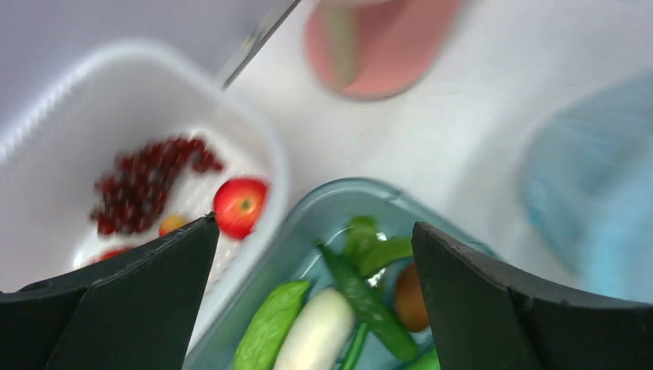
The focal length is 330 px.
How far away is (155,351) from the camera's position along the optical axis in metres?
0.098

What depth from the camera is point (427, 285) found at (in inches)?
5.02

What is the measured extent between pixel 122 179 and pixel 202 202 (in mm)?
96

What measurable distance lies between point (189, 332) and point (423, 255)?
9.4 centimetres

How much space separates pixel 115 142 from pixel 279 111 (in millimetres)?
210

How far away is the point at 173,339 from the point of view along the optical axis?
11.0cm

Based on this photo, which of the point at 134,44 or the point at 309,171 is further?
the point at 309,171

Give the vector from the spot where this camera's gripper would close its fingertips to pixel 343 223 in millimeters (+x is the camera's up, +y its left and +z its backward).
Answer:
(-23, -27, -239)

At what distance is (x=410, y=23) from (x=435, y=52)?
0.169 ft

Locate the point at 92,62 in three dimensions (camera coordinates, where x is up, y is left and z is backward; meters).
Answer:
(0.131, 0.241, -0.342)

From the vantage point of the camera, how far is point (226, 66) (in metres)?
0.507

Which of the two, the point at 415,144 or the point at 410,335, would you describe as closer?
the point at 410,335

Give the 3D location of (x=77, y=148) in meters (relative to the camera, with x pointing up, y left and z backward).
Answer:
(0.047, 0.285, -0.379)

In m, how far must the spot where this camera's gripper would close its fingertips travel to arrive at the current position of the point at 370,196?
0.203

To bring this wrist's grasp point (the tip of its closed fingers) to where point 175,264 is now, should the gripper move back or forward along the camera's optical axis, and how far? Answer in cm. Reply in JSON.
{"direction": "back", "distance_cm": 3.9}

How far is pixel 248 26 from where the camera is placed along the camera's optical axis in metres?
0.507

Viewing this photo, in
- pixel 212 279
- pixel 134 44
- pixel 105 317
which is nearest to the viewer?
pixel 105 317

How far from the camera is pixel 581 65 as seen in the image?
0.418 meters

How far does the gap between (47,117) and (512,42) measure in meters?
0.559

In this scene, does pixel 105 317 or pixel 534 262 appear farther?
pixel 534 262

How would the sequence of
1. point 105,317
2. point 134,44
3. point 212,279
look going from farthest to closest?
1. point 212,279
2. point 134,44
3. point 105,317

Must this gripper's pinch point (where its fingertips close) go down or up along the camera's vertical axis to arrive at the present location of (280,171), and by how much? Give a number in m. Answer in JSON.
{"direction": "up", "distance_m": 0.032}

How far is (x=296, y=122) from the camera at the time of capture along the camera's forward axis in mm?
458

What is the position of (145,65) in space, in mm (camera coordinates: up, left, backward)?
(133, 192, -356)

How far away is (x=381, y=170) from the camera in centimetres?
42.4

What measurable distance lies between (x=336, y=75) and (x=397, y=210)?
18.9 centimetres

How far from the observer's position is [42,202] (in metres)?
0.379
